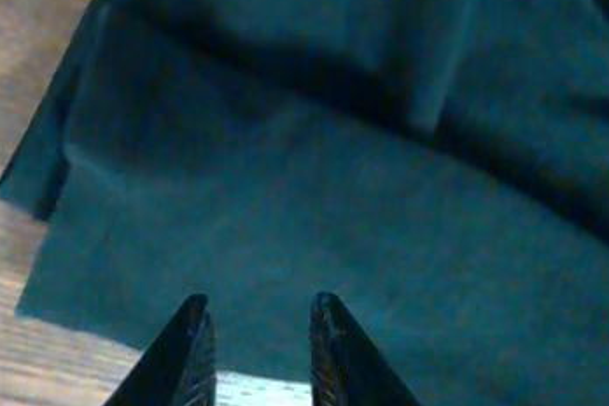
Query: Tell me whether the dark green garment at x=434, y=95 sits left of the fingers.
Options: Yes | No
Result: No
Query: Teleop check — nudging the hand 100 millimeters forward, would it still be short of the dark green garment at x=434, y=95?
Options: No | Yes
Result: No
